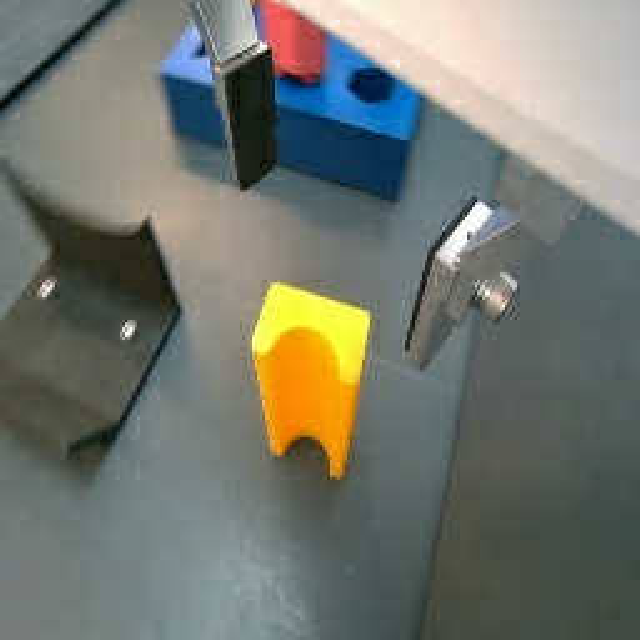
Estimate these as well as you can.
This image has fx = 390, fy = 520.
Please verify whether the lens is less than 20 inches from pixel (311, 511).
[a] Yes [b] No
a
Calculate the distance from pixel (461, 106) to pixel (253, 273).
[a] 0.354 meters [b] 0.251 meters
b
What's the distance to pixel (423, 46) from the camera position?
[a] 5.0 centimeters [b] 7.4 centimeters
b
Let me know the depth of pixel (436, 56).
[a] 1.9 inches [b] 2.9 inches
b
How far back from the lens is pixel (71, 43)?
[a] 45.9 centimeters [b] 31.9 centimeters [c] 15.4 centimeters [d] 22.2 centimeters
a
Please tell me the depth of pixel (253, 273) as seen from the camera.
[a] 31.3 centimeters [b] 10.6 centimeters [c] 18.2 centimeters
a
